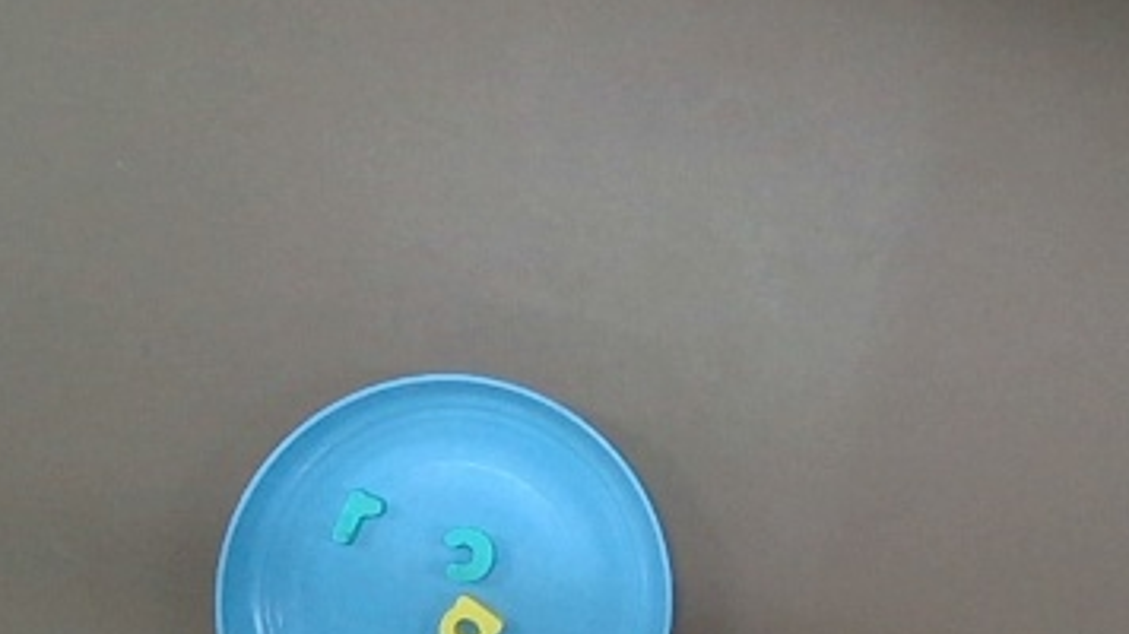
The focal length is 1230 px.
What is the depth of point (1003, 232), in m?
0.576
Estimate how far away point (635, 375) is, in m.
0.567
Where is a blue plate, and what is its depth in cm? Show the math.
Location: (436, 496)
Opposite edges: (217, 602), (670, 602)
Span in the image = 670 - 217 = 453 px
Actual span ≈ 19.9 cm
Distance from the camera = focal length * actual span / span in the image = 1230 * 19.9 / 453 = 54.0 cm
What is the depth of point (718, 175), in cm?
57.1
